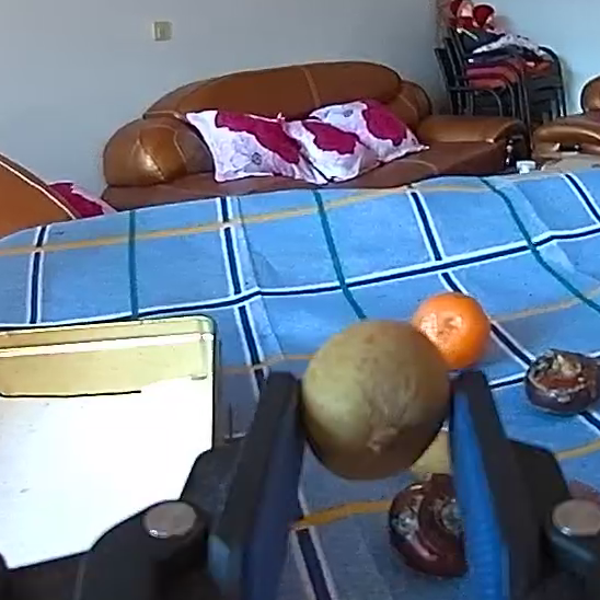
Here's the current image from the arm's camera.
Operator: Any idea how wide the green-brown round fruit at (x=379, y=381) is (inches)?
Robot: Around 1.0 inches across.
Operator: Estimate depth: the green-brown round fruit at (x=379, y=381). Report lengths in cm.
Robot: Depth: 10.8 centimetres.
